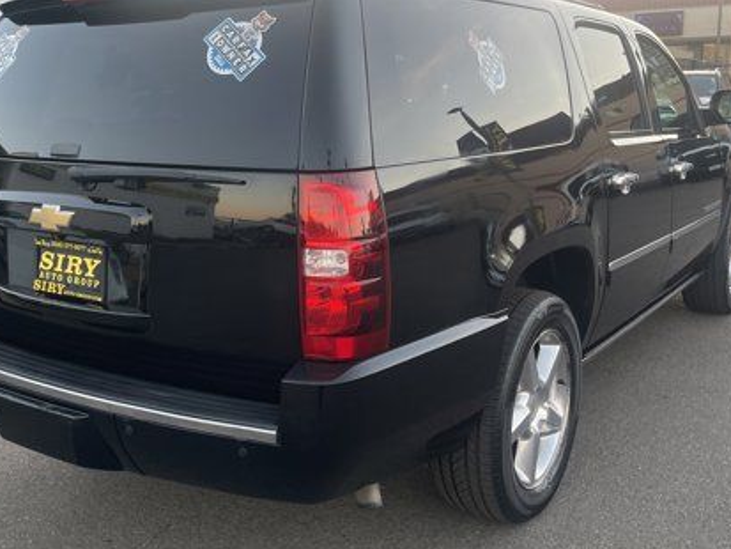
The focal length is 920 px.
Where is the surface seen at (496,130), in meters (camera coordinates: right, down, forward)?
(0.43, -0.47, 3.02)

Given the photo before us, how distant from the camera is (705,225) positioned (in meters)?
5.20

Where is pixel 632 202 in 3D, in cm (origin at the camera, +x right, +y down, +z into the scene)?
(113, -31, 400)

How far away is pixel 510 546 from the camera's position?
3.13 meters

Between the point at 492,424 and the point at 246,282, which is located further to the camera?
the point at 492,424

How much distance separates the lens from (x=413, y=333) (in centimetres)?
256

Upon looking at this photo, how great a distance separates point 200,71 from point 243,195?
0.45 m

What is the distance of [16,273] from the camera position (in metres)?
2.82

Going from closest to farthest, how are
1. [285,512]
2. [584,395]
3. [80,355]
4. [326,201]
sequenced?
[326,201], [80,355], [285,512], [584,395]

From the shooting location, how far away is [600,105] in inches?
152

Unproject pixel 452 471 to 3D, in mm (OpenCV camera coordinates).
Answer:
(280, 644, 3081)

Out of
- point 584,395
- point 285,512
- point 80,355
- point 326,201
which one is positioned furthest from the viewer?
point 584,395

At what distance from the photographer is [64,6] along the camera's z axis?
296cm

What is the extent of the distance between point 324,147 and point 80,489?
187 centimetres

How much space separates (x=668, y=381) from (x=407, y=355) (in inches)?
105

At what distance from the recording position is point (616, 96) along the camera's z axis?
4.07 meters

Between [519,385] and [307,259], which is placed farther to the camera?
[519,385]

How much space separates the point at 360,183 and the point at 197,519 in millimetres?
1535

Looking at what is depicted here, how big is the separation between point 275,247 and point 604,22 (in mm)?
2478

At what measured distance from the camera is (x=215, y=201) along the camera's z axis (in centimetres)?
243

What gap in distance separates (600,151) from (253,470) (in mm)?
2022

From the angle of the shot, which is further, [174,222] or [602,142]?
[602,142]

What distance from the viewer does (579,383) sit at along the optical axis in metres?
3.55
